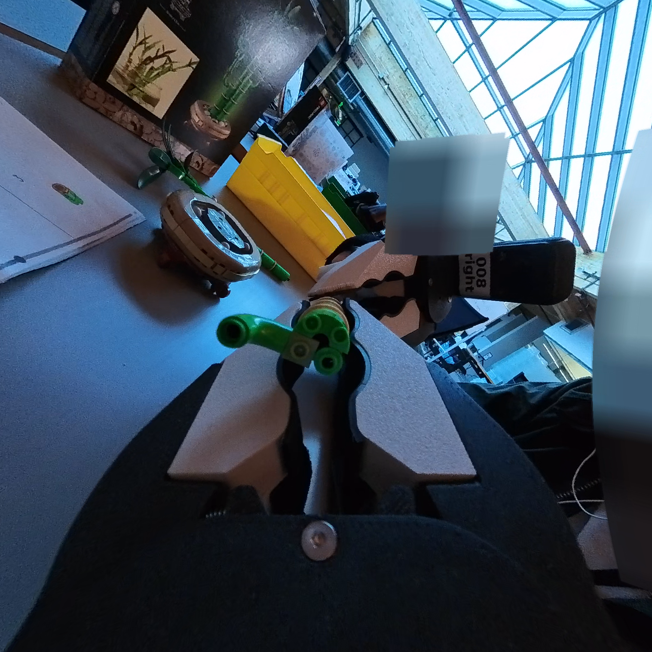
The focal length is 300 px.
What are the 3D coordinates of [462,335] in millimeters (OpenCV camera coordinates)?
(2154, 148, 4719)

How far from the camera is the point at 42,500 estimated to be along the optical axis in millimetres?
125

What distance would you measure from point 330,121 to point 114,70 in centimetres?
127.2

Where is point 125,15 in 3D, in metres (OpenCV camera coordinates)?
(-0.196, -0.305, 0.303)

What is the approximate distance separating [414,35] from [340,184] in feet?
17.34

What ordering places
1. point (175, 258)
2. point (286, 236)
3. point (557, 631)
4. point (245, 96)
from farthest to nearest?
point (286, 236)
point (245, 96)
point (175, 258)
point (557, 631)

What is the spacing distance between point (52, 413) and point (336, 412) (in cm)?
26.2

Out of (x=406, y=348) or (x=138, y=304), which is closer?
(x=406, y=348)

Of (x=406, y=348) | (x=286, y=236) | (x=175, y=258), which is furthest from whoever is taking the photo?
(x=286, y=236)

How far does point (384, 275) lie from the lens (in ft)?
0.62

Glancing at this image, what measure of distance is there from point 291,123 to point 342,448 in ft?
4.20

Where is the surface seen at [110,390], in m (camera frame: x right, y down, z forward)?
(-0.123, 0.037, 0.173)

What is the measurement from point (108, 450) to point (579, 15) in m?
8.05

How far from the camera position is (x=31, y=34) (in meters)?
0.34

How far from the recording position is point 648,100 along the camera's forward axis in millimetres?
4423

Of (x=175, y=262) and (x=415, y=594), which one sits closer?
(x=415, y=594)

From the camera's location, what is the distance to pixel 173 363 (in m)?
0.22

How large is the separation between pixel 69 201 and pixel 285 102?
1230 millimetres

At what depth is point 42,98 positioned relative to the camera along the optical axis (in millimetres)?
288

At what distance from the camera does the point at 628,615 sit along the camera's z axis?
217 millimetres

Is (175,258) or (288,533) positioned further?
(175,258)

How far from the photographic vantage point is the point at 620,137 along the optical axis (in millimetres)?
4996

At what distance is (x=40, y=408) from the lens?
0.470 feet
